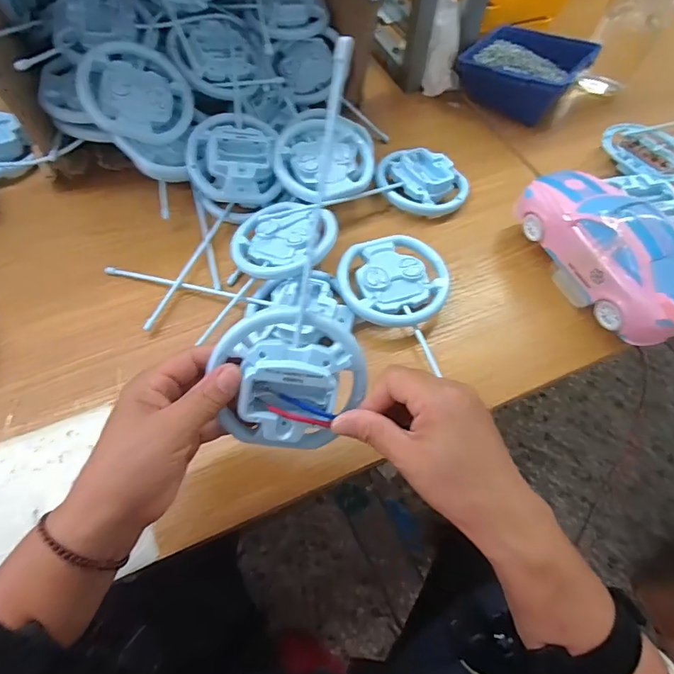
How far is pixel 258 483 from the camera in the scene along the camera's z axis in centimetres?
37.2

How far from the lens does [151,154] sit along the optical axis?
0.47 metres

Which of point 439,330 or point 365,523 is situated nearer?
point 439,330

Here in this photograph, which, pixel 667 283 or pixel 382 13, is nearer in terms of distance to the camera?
pixel 667 283

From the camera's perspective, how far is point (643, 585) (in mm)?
1017

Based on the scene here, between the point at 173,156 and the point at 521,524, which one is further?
the point at 173,156

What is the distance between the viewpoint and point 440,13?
22.56 inches

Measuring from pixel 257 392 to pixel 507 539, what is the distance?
0.551 feet

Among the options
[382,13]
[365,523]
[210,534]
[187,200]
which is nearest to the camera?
[210,534]

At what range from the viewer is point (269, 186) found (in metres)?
0.49

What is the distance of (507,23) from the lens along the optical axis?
2.069 feet

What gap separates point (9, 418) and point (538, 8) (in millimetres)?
799

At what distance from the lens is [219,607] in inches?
19.81

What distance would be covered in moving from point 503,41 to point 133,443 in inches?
25.83

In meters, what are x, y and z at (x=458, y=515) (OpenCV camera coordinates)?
(0.069, 0.100, 0.266)

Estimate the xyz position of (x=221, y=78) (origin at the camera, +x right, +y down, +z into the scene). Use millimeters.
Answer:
(-127, -285, 504)

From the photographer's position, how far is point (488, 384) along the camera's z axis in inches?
16.59

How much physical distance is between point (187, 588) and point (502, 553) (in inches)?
15.42

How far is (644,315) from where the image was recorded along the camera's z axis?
0.38 m

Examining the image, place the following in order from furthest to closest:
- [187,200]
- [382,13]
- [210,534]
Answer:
[382,13], [187,200], [210,534]

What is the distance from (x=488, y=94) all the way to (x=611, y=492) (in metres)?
0.95

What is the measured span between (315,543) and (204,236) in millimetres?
817

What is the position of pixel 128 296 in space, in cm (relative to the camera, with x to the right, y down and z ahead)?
(-20.6, -4.0, 45.6)
